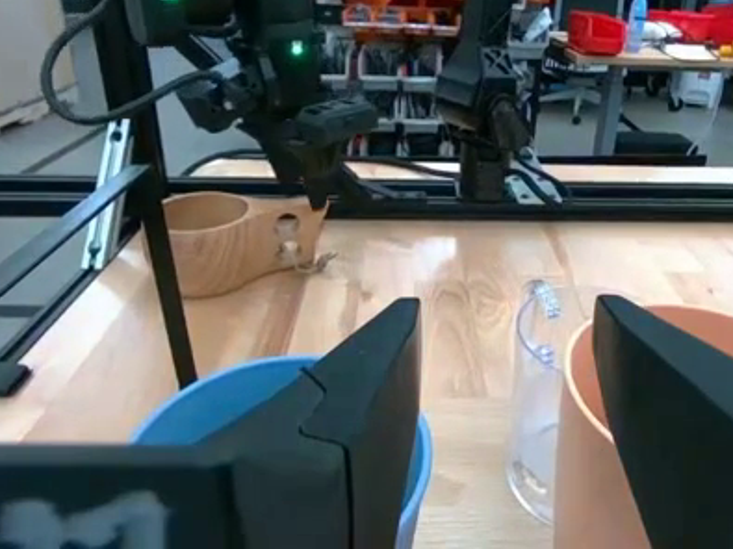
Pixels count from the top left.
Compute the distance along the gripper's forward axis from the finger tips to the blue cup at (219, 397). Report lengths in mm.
56mm

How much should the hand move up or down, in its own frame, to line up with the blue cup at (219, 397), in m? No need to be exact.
down 0.06m

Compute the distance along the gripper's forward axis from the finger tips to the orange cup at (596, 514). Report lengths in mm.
16mm

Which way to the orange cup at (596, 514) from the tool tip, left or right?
right

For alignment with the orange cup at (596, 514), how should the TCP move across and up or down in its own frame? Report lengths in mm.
right 26mm, down 64mm

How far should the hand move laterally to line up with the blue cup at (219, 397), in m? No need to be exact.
left 0.08m

